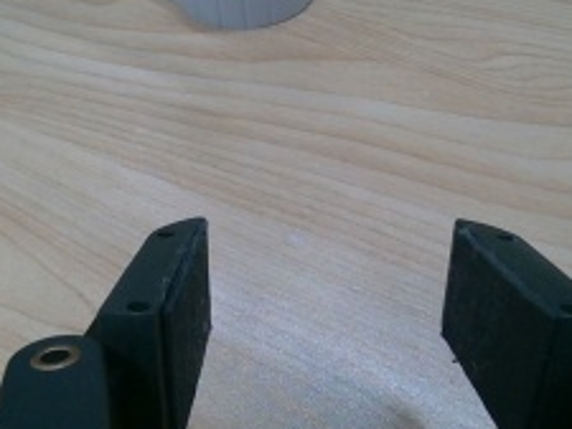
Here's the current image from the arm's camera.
What's the camera-distance offset of the spot at [540, 123] beyond the spot at [425, 257]? Answer: Something like 3.4 centimeters.
Looking at this photo, what's the depth of the spot at [136, 394]? Answer: Its depth is about 7.3 centimeters.
How far is the spot at [507, 102] to the spot at [540, 24]? Answer: Best guess: 5.4 centimeters.
